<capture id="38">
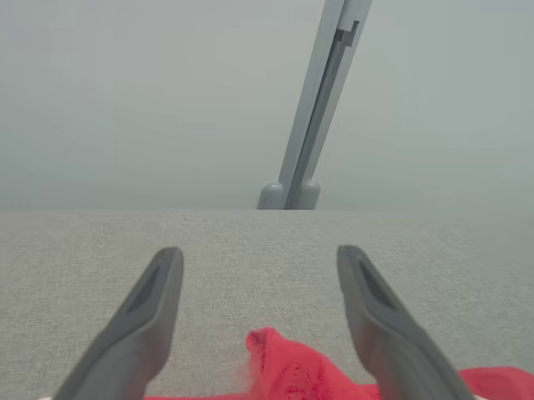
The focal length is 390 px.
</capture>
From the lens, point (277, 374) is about 0.132 metres away.
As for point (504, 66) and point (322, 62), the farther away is point (504, 66).
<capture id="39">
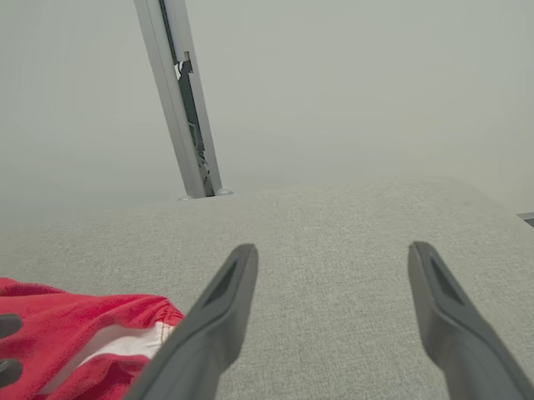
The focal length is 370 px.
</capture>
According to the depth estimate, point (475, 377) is 0.059 metres from the camera.
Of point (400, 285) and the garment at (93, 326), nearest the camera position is the garment at (93, 326).
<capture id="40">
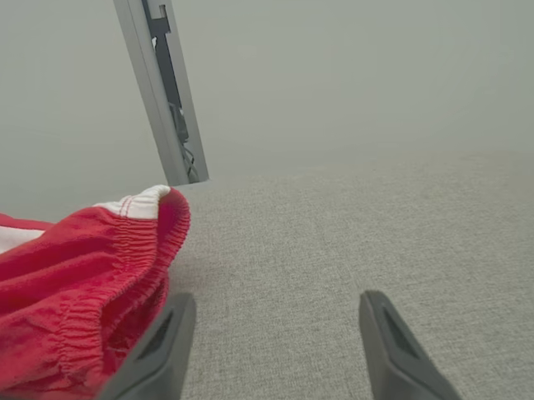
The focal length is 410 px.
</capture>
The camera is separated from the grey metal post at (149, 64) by 0.631 metres.
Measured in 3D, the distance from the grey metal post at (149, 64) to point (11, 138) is 0.241 metres.
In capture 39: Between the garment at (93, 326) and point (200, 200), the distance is 0.265 metres.
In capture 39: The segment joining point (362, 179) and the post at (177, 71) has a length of 0.406 metres.
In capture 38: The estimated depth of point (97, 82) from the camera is 0.496 metres.
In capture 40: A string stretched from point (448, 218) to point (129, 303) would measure 0.213 metres.
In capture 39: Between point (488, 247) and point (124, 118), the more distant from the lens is point (124, 118).
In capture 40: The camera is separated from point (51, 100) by 0.626 metres.
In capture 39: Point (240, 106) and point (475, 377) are 0.695 metres apart.
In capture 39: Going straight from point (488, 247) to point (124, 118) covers 0.627 metres.
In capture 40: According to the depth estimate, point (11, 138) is 0.641 metres from the camera.
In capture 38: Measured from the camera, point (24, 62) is 0.459 metres away.
